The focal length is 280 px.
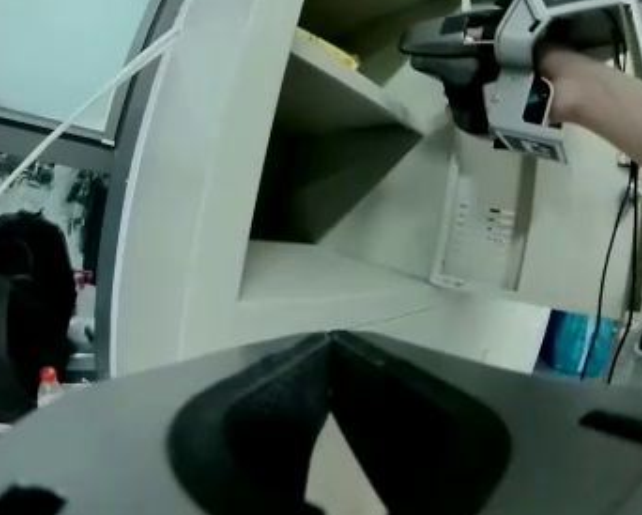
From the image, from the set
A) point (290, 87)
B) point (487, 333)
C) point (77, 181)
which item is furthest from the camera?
point (77, 181)

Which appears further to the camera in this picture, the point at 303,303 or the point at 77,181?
the point at 77,181

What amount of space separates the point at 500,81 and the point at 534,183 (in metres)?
0.15

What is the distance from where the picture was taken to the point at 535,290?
27.2 centimetres

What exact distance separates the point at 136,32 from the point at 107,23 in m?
0.09

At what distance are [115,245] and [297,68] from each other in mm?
703

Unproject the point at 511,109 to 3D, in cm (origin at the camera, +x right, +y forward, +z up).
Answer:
(13.9, 16.1, 10.0)

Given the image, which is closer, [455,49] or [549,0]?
[549,0]

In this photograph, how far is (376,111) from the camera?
12.08 inches

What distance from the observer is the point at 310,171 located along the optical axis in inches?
20.96

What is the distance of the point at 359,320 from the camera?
0.24 m

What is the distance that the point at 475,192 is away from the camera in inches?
12.09

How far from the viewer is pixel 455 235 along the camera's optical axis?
325 mm

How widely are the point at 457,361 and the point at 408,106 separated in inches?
15.44

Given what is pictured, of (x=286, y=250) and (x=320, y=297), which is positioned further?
(x=286, y=250)

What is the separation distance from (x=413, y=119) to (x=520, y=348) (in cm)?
93.0

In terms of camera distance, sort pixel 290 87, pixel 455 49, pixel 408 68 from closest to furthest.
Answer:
pixel 455 49, pixel 290 87, pixel 408 68

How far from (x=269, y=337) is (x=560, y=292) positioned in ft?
0.99

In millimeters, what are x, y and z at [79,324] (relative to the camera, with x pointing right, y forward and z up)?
(-858, 861, -278)

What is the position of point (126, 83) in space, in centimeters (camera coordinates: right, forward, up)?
(-52.1, 56.7, 43.1)

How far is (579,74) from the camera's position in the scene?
0.13 meters

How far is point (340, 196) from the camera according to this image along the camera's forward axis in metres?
0.47

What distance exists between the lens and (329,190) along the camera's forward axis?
490 mm
